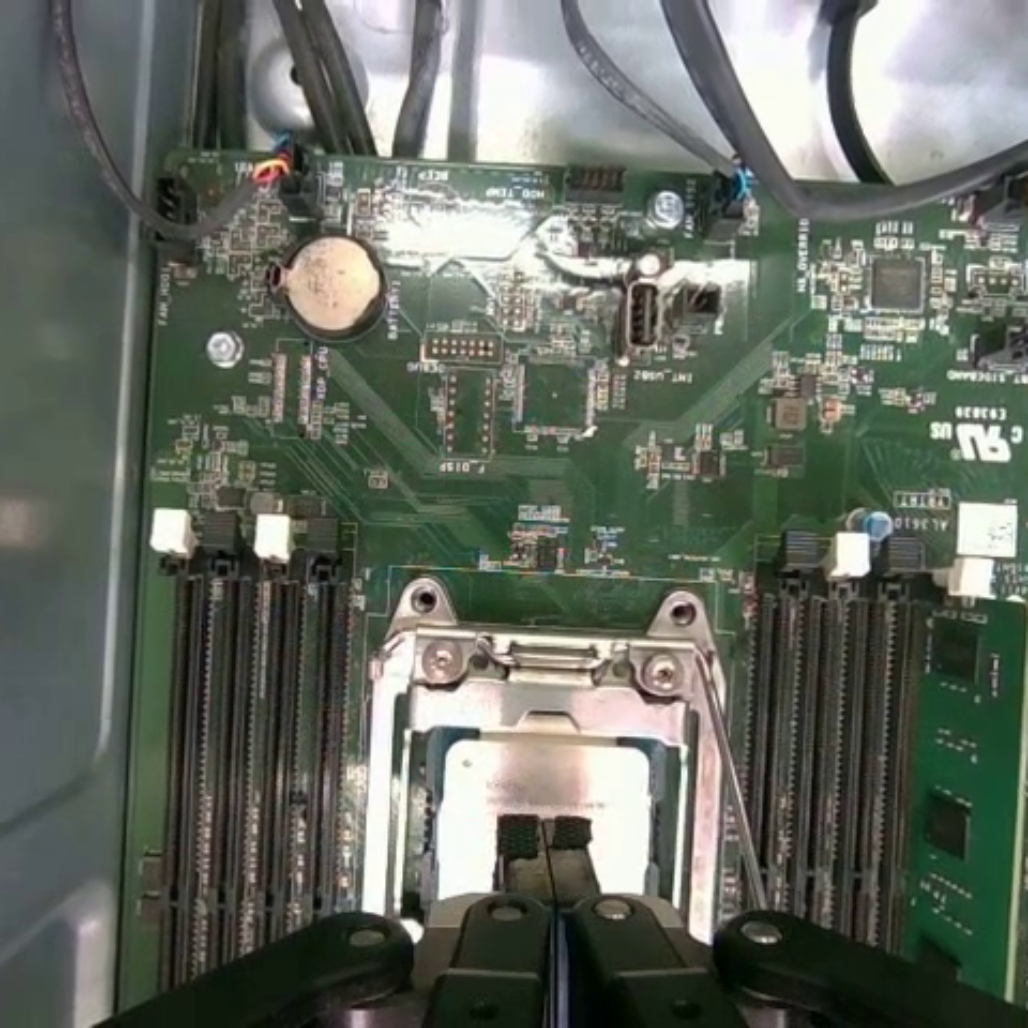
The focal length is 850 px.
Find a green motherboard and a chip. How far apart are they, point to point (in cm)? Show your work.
Green motherboard: pixel (605, 390), depth ≈ 18.5 cm
Chip: pixel (896, 277), depth ≈ 18.5 cm
Offset in the image plane ≈ 6.9 cm
Depth offset = 18.5 - 18.5 = 0.0 cm
Total distance = sqrt(offset in the image plane^2 + depth offset^2) = sqrt(6.9^2 + 0.0^2) = 6.9 cm
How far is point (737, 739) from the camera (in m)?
0.18
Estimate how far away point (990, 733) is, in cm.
15.8
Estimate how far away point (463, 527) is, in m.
0.18
